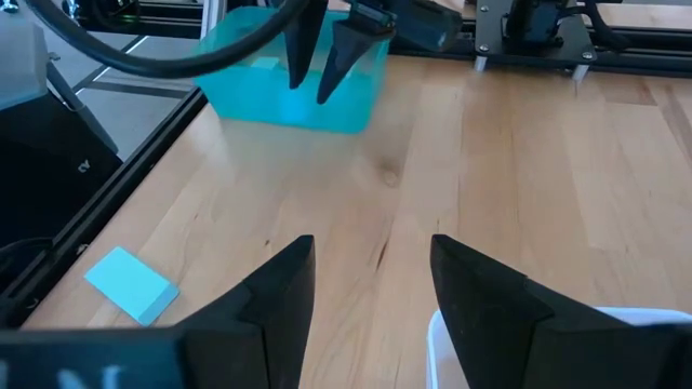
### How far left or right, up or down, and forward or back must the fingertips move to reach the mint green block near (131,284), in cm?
It's 15.9 cm left, 8.6 cm down and 10.3 cm forward.

